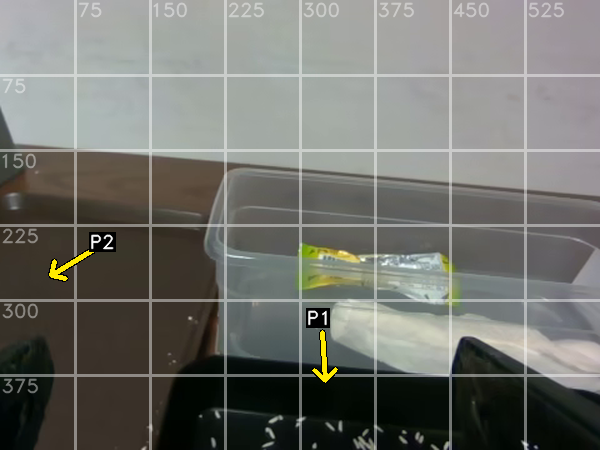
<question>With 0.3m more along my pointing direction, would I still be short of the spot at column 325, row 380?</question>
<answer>nope</answer>
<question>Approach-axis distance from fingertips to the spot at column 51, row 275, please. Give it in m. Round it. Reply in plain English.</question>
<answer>Around 0.25m to go.</answer>
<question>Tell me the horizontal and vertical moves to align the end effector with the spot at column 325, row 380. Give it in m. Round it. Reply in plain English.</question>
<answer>Move the gripper 0.05m to the right and 0.13m down.</answer>
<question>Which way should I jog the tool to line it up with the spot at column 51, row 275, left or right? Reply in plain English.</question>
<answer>Left, that's it.</answer>
